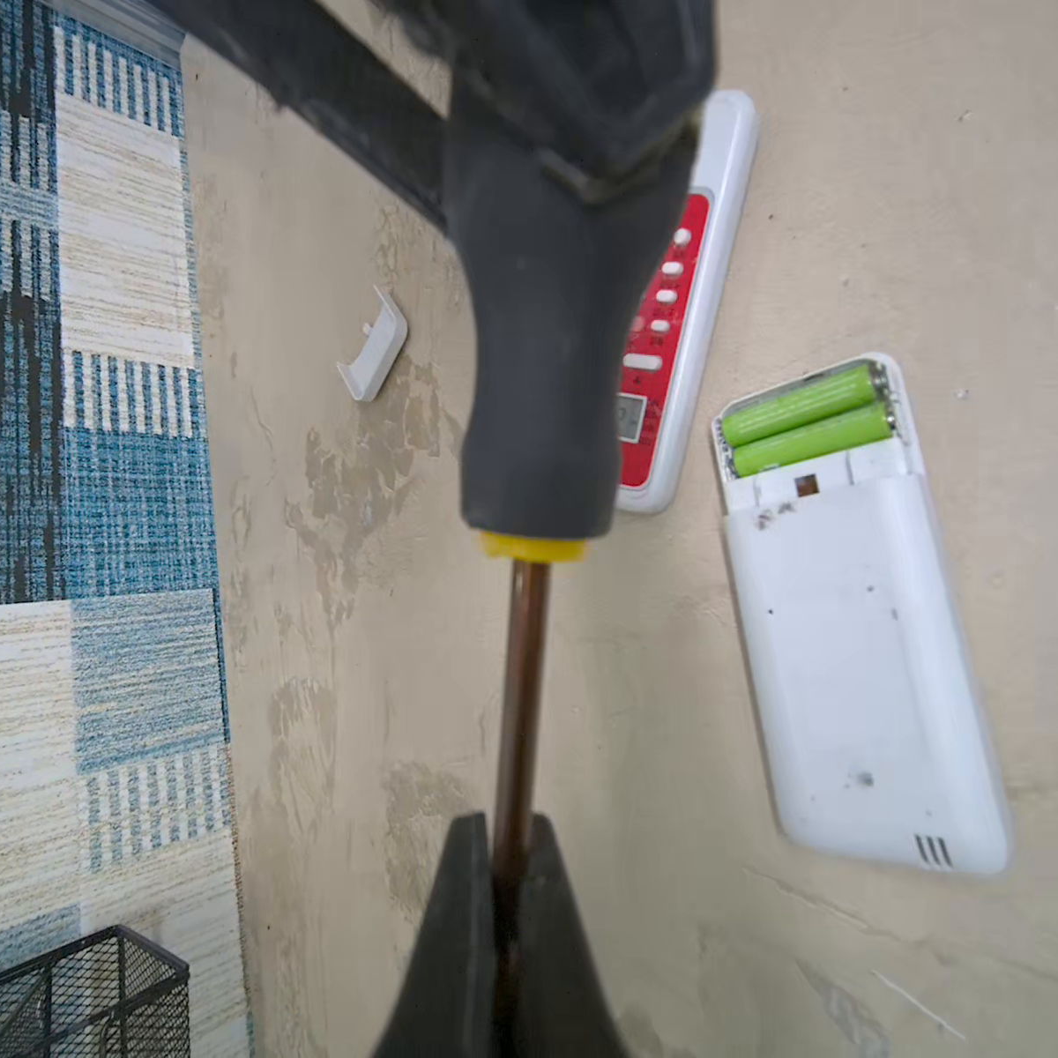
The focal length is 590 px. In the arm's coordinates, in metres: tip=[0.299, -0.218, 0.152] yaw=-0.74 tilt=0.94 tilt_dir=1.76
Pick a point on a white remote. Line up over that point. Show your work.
White remote: pixel (863, 661)
Where the gripper would land: (784, 707)
Gap right in the picture ≈ 0.020 m
Gap up in the picture ≈ 0.015 m
Picture right, in the arm's axes = (cos(yaw), sin(yaw)) = (cos(-0.74), sin(-0.74)) = (0.738, -0.674)
Picture up, in the arm's axes = (-sin(yaw), cos(yaw)) = (0.674, 0.738)
Move = gap right × picture right + gap up × picture up = 0.020 × (0.738, -0.674) + 0.015 × (0.674, 0.738) = (0.025, -0.002) m
Target = tip + move = (0.299, -0.218) + (0.025, -0.002) = (0.324, -0.220) m
Distance to move = √(0.025² + (-0.002)²) = 0.025 m
Already lined up (within 0.02 m)? 0.025 ≥ 0.02, so no
